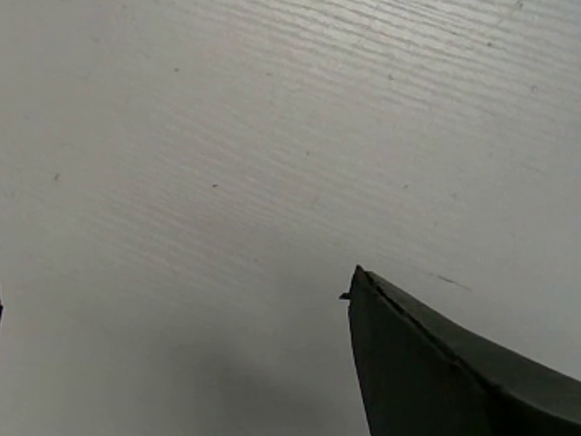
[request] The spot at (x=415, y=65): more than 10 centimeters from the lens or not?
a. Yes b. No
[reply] a. Yes
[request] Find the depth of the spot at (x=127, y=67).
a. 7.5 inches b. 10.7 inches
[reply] b. 10.7 inches
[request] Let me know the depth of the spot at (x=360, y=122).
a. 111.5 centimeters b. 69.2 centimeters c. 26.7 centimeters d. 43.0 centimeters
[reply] c. 26.7 centimeters
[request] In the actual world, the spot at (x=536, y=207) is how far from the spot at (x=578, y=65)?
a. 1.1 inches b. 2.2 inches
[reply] b. 2.2 inches
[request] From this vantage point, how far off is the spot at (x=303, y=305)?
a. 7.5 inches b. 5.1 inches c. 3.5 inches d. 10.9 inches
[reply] d. 10.9 inches
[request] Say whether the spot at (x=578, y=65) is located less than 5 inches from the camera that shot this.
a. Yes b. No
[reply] b. No
